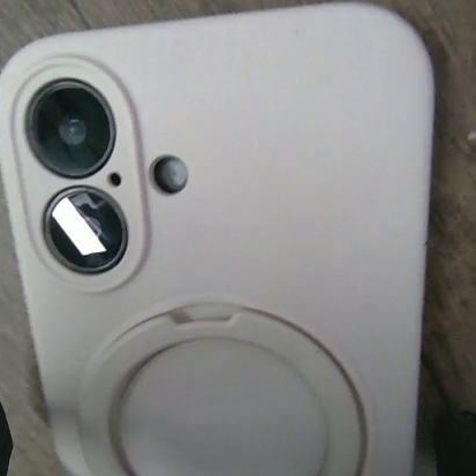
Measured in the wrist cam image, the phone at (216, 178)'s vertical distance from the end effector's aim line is 5.4 centimeters up.
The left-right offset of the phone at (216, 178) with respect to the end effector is 0.2 centimeters left.
